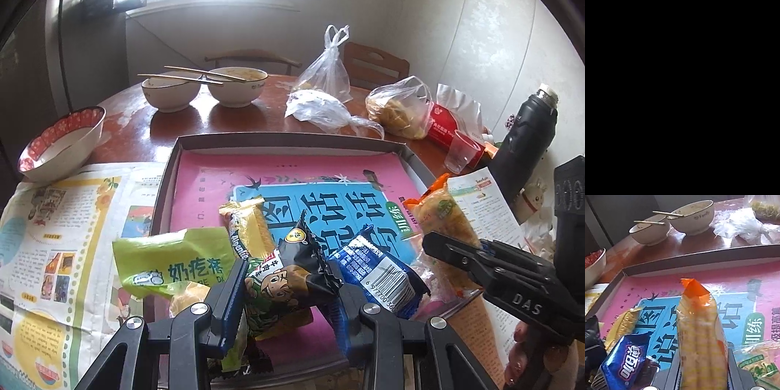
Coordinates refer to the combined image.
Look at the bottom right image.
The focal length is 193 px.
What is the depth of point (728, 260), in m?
0.256
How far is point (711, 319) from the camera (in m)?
0.102
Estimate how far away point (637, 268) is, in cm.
31.1
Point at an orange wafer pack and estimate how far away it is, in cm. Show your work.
Position in the image: (703, 362)
Edges: (681, 375), (727, 372)
Size in the image = sqrt((727 - 681)^2 + (375 - 372)^2) = 46 px
Actual size ≈ 2.3 cm
Distance = focal length * actual size / size in the image = 193 * 2.3 / 46 = 9.7 cm
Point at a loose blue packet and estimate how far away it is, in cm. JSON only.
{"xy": [626, 362], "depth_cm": 13.6}
